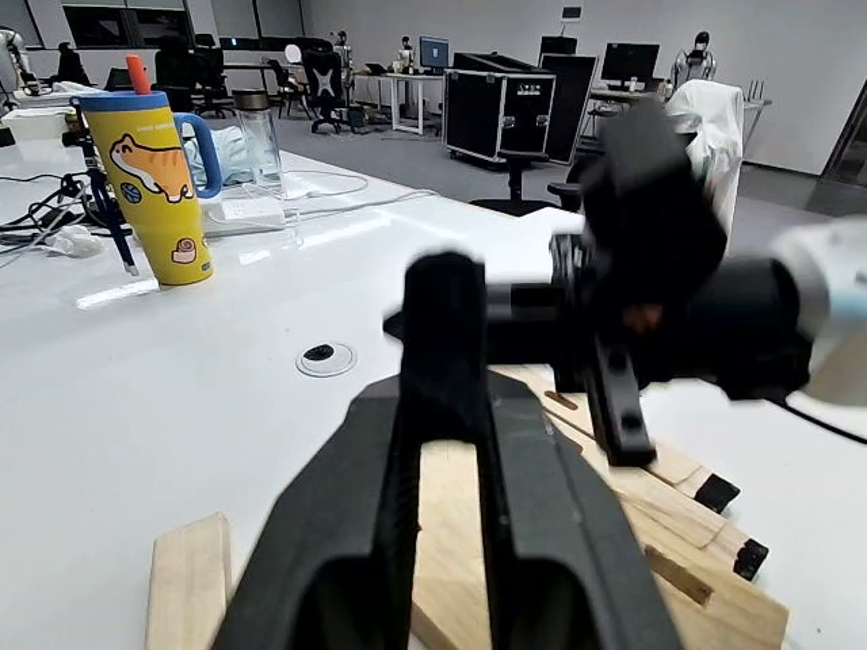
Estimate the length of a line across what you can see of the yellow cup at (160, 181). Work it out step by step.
Real size ≈ 13.1 cm
Edge pixels: (117, 197), (217, 160)
Apparent size = √((217 - 117)² + (197 - 160)²) = 107 px
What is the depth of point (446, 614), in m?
0.20
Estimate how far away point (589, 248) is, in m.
0.18
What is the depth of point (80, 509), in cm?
26.4
